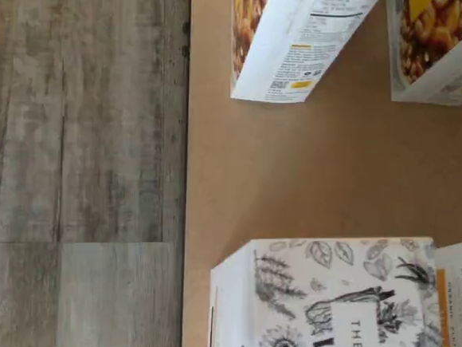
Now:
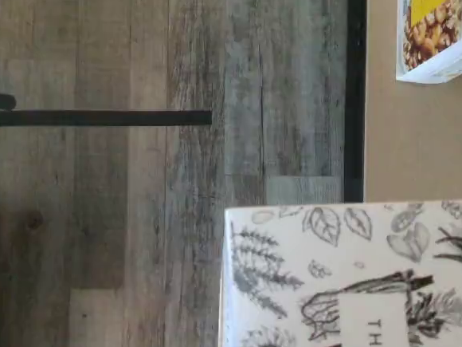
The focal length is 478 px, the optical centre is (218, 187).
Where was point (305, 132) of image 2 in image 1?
[126, 179]
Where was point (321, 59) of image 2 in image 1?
[151, 81]
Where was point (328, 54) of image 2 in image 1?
[161, 75]
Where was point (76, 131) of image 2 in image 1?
out of view
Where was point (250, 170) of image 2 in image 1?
[38, 234]
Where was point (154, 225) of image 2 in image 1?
out of view
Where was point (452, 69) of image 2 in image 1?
[292, 68]
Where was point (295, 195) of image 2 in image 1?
[107, 271]
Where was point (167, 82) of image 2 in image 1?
out of view
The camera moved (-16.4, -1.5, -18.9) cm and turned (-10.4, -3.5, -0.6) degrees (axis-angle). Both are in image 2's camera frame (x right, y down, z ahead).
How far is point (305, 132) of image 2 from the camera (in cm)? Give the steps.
In image 1: (126, 179)
Lens distortion: small
With the camera's turn undone = (126, 179) rotated by (10.4, 3.5, 0.6) degrees = (155, 91)
Parallax in x = 155 - 305 = -150 px
Pixels from centre = 155 - 218 = -63 px
Depth = (focal length * move right - pixels from centre * move ahead) / parallax = (478 * (-16.4) - (-63) * (-18.9)) / (-150) = (-7839.2 - 1190.7) / (-150) = -9029.9 / (-150) = 60.2 cm
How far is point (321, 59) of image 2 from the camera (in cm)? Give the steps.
In image 1: (151, 81)
Lens distortion: small
With the camera's turn undone = (151, 81) rotated by (10.4, 3.5, 0.6) degrees = (179, -14)
Parallax in x = 179 - 321 = -142 px
Pixels from centre = 179 - 218 = -39 px
Depth = (focal length * move right - pixels from centre * move ahead) / parallax = (478 * (-16.4) - (-39) * (-18.9)) / (-142) = (-7839.2 - 737.1) / (-142) = -8576.3 / (-142) = 60.4 cm
